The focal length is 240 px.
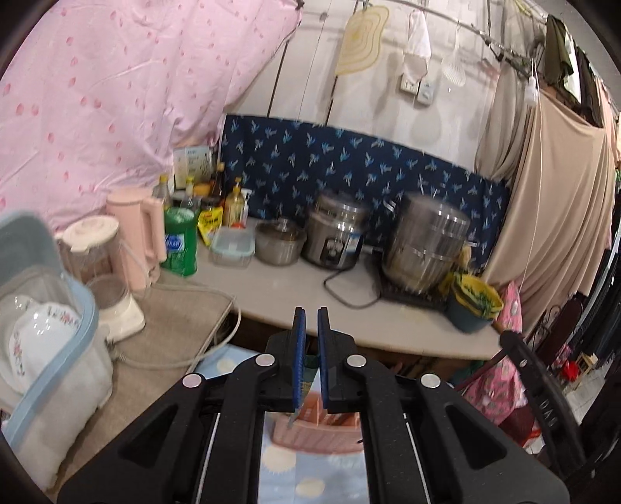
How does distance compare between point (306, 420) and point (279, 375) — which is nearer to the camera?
point (279, 375)

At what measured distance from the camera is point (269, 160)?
1046mm

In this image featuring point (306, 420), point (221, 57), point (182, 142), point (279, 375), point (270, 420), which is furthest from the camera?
point (182, 142)

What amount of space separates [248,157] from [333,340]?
1.119m

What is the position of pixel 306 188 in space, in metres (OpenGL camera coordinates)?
(-0.025, 0.293, -1.082)

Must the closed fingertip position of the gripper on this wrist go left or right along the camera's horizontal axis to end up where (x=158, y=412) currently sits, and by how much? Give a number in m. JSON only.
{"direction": "left", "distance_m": 0.044}

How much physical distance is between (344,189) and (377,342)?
691 mm

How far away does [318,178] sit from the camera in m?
1.046

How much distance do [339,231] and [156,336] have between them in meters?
0.656

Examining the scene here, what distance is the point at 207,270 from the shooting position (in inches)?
28.82

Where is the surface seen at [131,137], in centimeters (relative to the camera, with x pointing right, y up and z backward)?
(-49.7, 31.4, -46.3)

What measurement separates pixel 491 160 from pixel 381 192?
650mm

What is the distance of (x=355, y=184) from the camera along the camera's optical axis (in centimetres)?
103.2

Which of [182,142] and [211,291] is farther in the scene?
[182,142]

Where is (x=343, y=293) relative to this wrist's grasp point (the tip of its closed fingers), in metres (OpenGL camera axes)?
(0.111, -0.109, -0.678)

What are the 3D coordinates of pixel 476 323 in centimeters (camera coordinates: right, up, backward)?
(59.4, -26.0, -68.0)

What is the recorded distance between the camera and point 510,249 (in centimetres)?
88.9

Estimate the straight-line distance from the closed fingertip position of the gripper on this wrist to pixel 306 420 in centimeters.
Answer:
35.7

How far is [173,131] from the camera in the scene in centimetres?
69.7

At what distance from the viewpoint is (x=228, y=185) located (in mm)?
1006

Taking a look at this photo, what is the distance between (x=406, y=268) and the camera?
2.566 feet

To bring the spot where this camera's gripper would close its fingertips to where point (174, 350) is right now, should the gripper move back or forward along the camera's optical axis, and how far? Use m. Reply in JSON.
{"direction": "forward", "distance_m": 0.278}

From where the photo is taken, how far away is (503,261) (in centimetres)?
92.1

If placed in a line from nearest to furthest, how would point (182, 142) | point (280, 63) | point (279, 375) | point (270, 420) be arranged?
point (279, 375)
point (270, 420)
point (182, 142)
point (280, 63)

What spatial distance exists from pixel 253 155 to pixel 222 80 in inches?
15.95

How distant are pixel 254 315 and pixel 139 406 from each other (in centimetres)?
39.3

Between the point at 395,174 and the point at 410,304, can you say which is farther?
the point at 395,174
